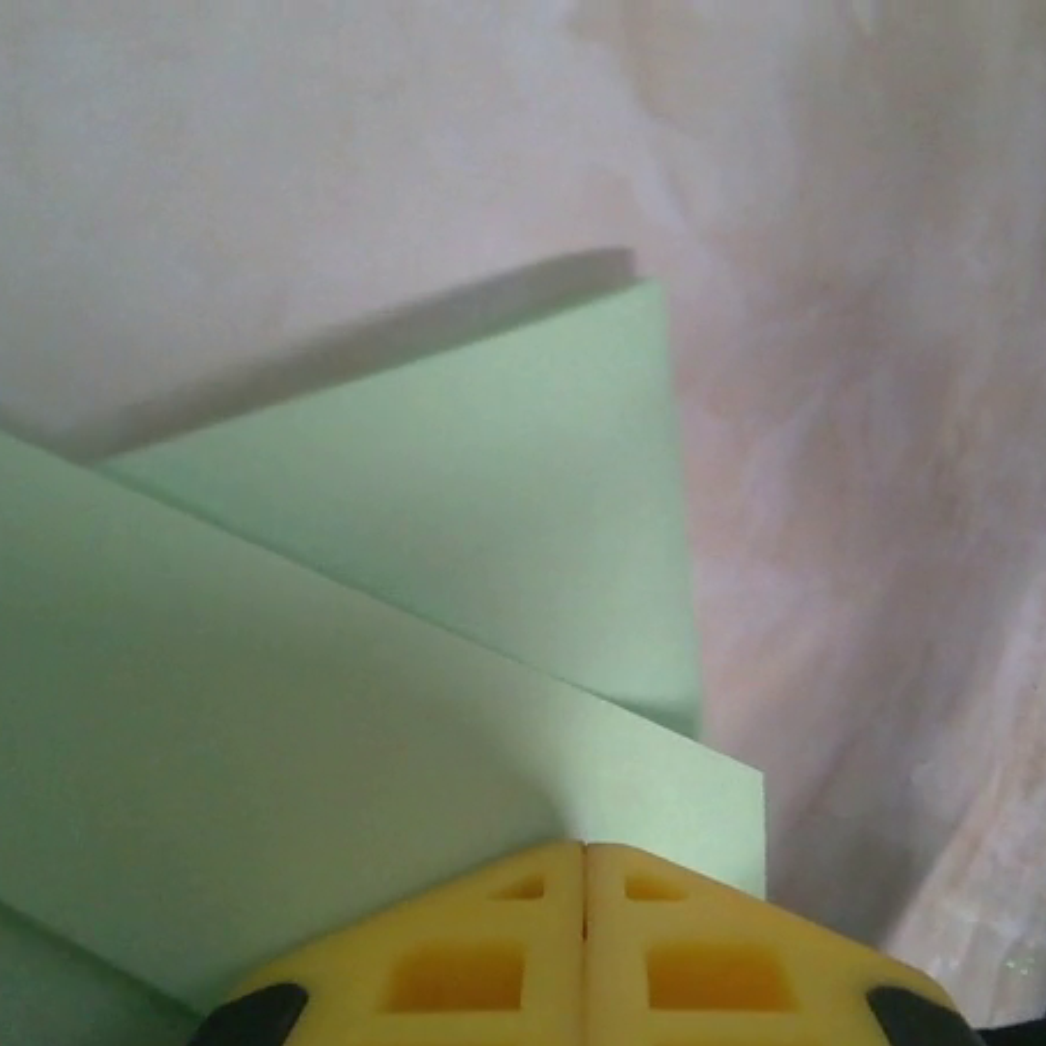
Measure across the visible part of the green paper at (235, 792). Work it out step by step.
True span ≈ 3.0 cm
Endpoints: (150, 983), (330, 581)
Span in pixels = √((330 - 150)² + (983 - 581)²) = 440 px
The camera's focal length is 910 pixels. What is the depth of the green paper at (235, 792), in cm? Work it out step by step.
Depth = focal length · true span / span in pixels = 910 · 3.0 / 440 = 6.2 cm
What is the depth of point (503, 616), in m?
0.084
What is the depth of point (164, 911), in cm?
6.2
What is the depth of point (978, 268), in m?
0.169
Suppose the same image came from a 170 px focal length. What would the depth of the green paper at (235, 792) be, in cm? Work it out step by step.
Depth = focal length · true span / span in pixels = 170 · 3.0 / 440 = 1.2 cm
